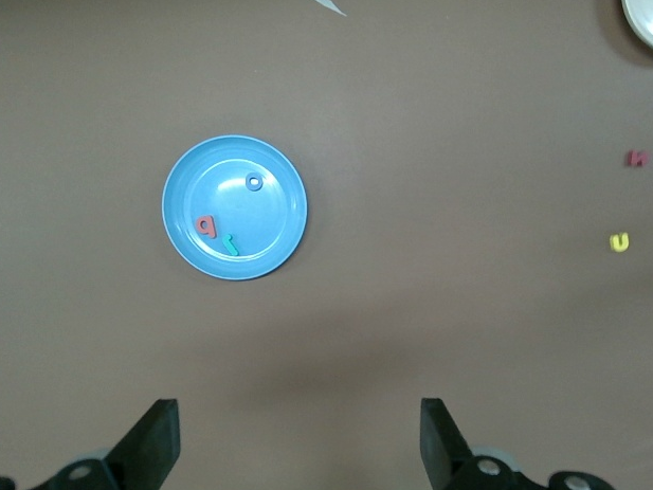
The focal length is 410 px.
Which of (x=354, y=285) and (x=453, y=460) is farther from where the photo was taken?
(x=354, y=285)

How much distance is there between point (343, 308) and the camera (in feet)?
1.982

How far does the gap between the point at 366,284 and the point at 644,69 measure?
515 mm

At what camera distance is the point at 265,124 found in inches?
22.84

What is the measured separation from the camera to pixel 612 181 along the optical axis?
611 millimetres

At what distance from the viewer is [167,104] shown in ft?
1.874

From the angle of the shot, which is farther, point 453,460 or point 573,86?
point 573,86

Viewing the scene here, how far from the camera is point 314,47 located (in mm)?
576

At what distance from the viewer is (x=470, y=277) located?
2.004 ft

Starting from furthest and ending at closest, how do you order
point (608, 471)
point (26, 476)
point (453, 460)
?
point (608, 471)
point (26, 476)
point (453, 460)

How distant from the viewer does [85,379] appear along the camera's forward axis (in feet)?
1.943

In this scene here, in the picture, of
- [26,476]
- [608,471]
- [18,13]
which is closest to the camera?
[18,13]

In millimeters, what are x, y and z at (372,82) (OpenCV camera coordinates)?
(65, -231, 584)

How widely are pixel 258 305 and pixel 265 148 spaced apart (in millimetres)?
223

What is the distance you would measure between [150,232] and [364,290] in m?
0.318

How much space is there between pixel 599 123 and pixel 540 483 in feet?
1.849

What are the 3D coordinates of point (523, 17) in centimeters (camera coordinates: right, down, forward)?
(28.2, -32.6, 58.7)

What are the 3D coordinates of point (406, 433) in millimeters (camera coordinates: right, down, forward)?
(124, 290, 623)

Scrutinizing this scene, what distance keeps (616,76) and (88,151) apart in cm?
76.7

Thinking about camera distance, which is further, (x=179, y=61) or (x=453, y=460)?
(x=179, y=61)

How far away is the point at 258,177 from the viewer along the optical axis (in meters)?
0.579

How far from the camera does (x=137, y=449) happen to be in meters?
0.116

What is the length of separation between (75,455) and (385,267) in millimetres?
539
